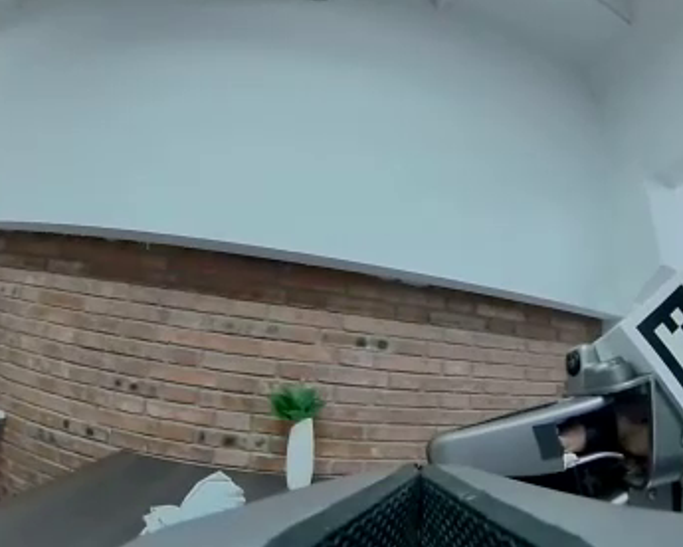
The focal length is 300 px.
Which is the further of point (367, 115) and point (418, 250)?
point (367, 115)

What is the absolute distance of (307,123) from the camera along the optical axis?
1.08 metres

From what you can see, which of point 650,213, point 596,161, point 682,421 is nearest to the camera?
point 682,421

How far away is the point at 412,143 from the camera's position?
42.84 inches

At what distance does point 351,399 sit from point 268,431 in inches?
11.24

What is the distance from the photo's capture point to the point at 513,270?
957 mm

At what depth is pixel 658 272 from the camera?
805mm

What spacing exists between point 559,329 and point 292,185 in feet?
3.96

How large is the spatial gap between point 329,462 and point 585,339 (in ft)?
3.98

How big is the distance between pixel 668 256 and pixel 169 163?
1.96 m

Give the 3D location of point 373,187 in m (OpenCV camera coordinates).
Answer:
(0.100, -0.292, 1.012)

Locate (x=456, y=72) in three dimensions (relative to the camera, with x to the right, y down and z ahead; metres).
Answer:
(0.491, -0.989, 1.263)

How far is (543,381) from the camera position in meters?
0.97

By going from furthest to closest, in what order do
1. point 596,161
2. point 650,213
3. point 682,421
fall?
point 596,161, point 650,213, point 682,421

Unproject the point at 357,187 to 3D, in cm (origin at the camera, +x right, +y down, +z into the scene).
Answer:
(4.7, -28.8, 100.7)

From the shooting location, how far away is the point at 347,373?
3.129ft

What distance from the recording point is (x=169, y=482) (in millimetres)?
671

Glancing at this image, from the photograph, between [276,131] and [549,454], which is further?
[276,131]

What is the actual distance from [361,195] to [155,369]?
878 millimetres

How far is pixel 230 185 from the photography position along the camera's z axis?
980 mm

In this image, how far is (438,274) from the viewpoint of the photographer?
930 millimetres

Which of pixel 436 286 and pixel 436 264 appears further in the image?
pixel 436 286

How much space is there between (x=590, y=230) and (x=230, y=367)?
5.120 ft
